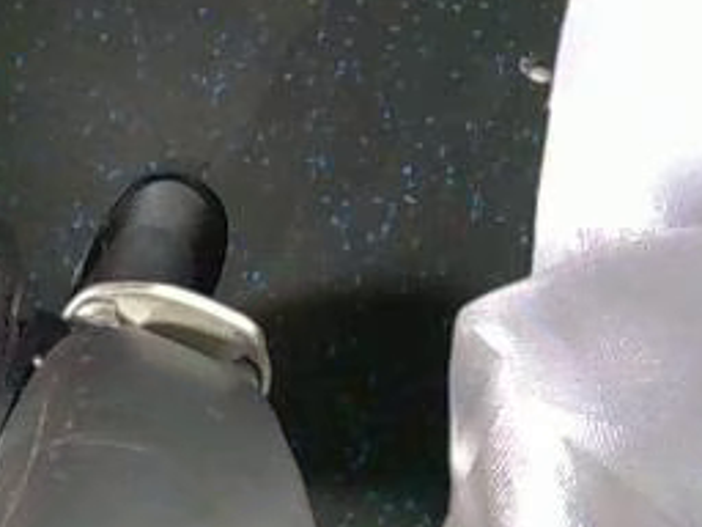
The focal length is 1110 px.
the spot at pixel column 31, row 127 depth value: 60.2 cm
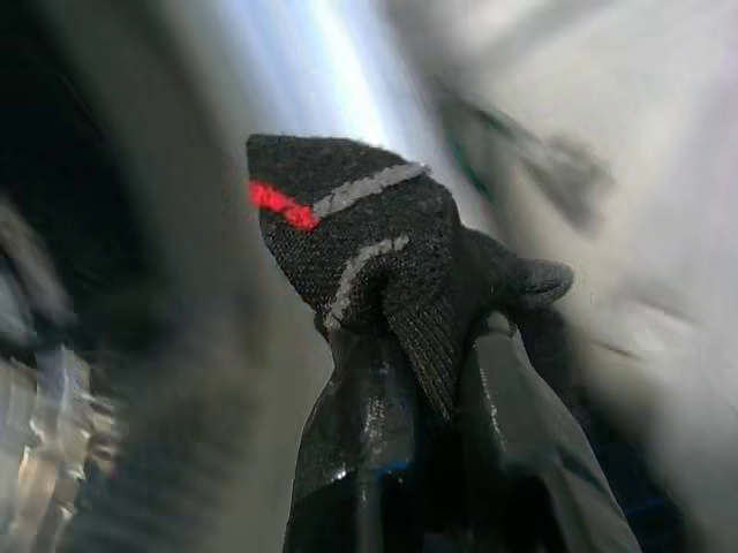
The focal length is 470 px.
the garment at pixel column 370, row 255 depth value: 7.0 cm
